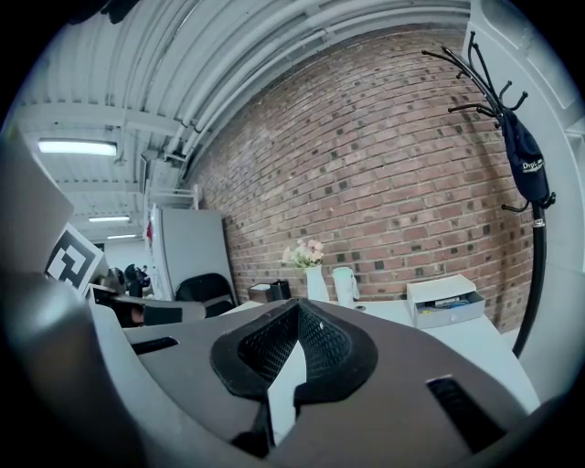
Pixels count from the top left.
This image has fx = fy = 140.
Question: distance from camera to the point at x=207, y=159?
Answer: 57.5 inches

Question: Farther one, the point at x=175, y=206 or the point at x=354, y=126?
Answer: the point at x=175, y=206

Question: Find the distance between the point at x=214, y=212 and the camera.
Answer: 43.2 inches

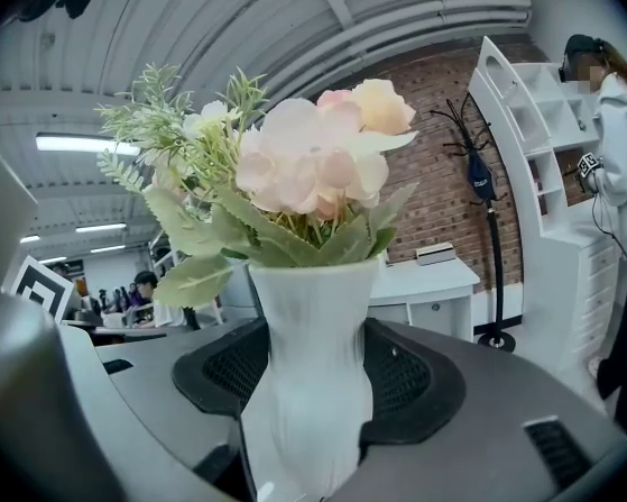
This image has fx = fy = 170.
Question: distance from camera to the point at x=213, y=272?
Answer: 3.5 inches

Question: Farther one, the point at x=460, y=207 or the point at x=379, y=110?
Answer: the point at x=460, y=207

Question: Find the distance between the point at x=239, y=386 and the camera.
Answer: 2.6 inches

